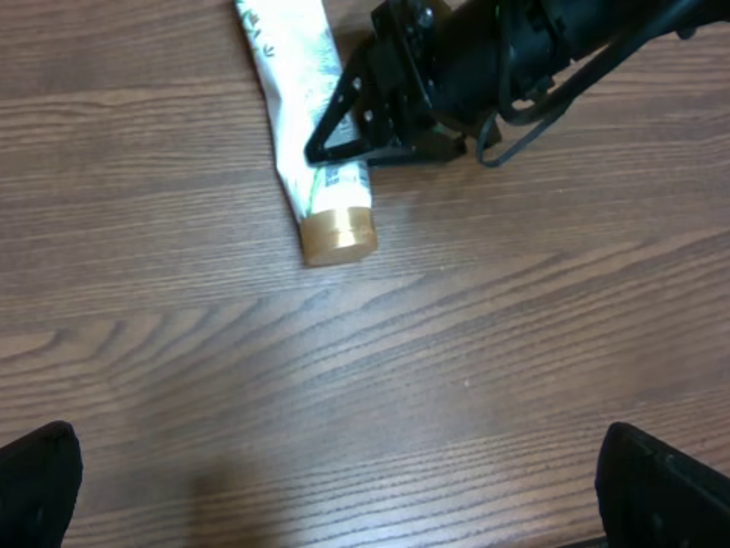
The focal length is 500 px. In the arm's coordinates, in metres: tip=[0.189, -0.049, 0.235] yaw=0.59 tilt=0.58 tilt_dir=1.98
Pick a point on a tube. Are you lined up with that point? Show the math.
Tube: pixel (286, 23)
Spot straight below the gripper: (285, 365)
Gap right in the picture: about -0.005 m
Gap up in the picture: about 0.230 m
Picture right, in the arm's axes = (cos(yaw), sin(yaw)) = (cos(0.59), sin(0.59)) = (0.831, 0.556)
Picture up, in the arm's axes = (-sin(yaw), cos(yaw)) = (-0.556, 0.831)
Move = gap right * picture right + gap up * picture up = -0.005 * (0.831, 0.556) + 0.230 * (-0.556, 0.831) = (-0.132, 0.188) m
Target = tip + move = (0.189, -0.049) + (-0.132, 0.188) = (0.057, 0.139) m
Length of the move = sqrt((-0.132)^2 + 0.188^2) = 0.230 m
Lined up (within 0.02 m)? 0.230 >= 0.02, so no
